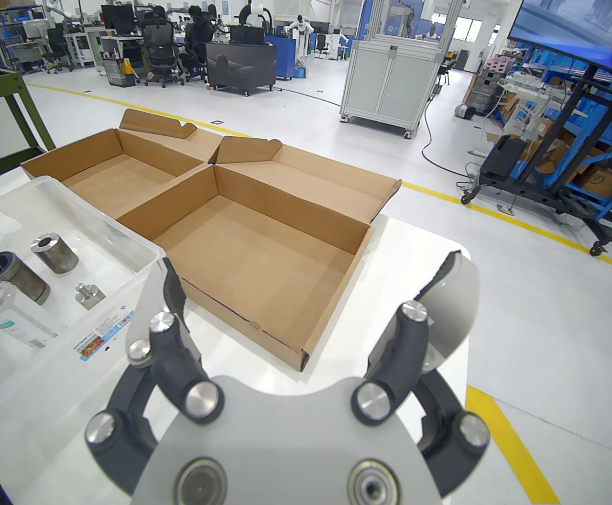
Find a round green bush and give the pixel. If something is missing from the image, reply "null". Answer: null
